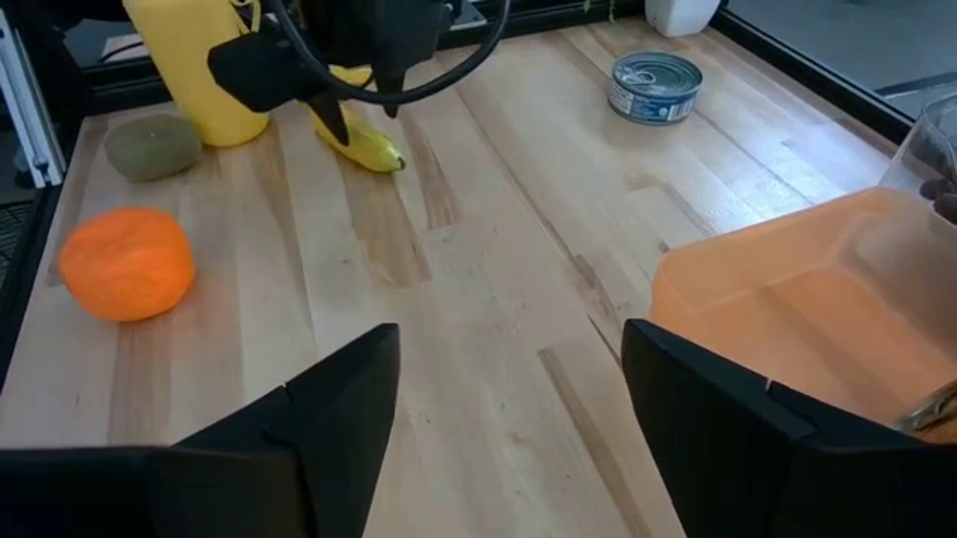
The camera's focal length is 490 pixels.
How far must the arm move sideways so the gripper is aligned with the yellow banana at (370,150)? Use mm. left by 102 millimeters
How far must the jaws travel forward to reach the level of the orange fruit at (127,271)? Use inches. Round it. roughly 7 inches
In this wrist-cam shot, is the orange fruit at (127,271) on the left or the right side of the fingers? left
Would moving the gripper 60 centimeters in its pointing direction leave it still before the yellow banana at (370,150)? no
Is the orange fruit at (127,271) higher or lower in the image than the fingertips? higher
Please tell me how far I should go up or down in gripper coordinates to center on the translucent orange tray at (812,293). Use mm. down by 81 millimeters
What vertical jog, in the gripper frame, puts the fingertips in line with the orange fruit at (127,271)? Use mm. down by 51 millimeters
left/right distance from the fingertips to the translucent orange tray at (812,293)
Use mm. right by 222 millimeters
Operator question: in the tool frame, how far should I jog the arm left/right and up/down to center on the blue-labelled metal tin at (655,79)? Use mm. right by 162 millimeters and up by 58 millimeters
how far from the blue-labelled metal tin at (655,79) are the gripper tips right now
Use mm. roughly 440 millimeters
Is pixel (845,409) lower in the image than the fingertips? yes
